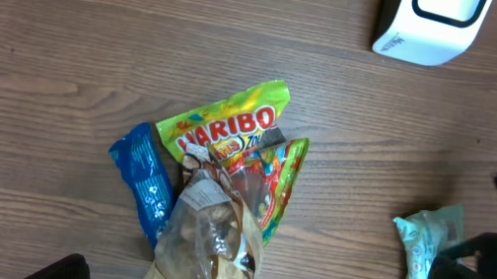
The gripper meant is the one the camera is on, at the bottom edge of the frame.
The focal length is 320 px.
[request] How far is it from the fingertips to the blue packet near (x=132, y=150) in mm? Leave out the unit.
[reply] 240
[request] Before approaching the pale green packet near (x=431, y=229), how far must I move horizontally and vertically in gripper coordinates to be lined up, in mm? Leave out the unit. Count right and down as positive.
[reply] 206, 161
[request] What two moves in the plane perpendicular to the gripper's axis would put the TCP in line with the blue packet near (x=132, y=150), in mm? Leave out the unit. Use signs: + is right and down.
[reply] -114, 52
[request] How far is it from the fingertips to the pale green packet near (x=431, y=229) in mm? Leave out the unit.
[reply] 346
